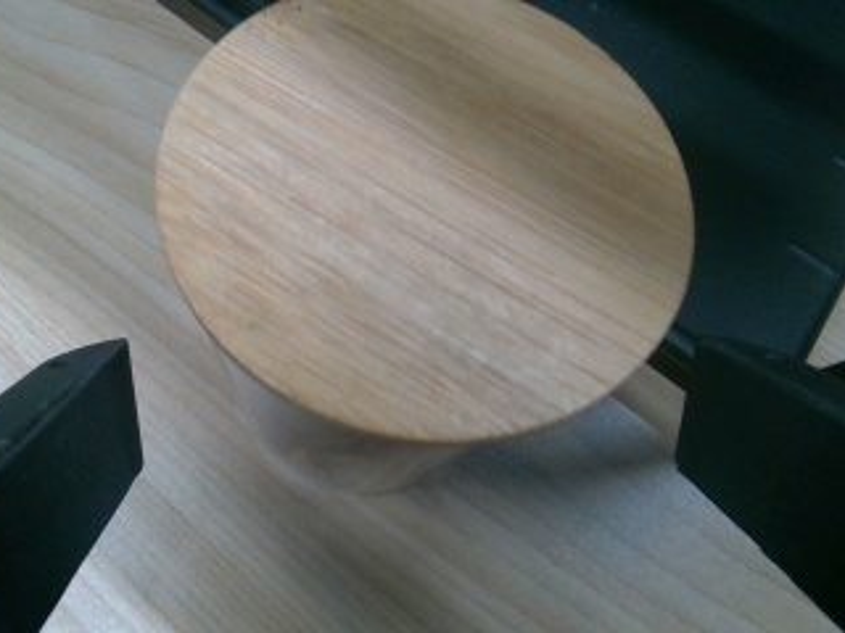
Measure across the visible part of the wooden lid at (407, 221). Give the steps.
Actual span ≈ 6.5 cm
Edge pixels: (162, 221), (690, 221)
Span in the image = 690 - 162 = 528 px
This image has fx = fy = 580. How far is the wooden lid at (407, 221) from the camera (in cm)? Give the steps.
Depth = focal length · actual span / span in the image = 580 · 6.5 / 528 = 7.1 cm
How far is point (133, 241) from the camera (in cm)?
15.8
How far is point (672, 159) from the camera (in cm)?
7.5
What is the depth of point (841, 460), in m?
0.063
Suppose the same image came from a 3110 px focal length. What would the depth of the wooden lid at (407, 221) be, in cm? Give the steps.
Depth = focal length · actual span / span in the image = 3110 · 6.5 / 528 = 38.3 cm
